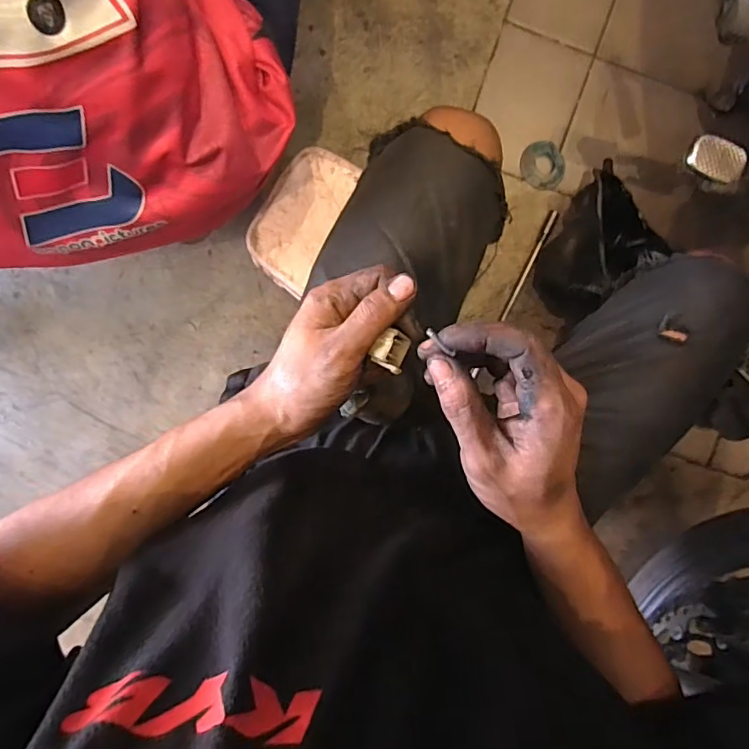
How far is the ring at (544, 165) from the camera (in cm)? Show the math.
Opposite edges: (541, 140), (541, 189)
Real size ≈ 7.5 cm
Size in pixels = 189 − 140 = 49 px
Focal length ≈ 510 px
Depth = focal length × real size / size in pixels = 510 × 7.5 / 49 = 78.1 cm
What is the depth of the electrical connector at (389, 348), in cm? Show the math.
Opposite edges: (400, 330), (380, 367)
Real size ≈ 2.4 cm
Size in pixels = √((400 − 380)² + (367 − 330)²) = 42 px
Depth = focal length × real size / size in pixels = 510 × 2.4 / 42 = 29.1 cm
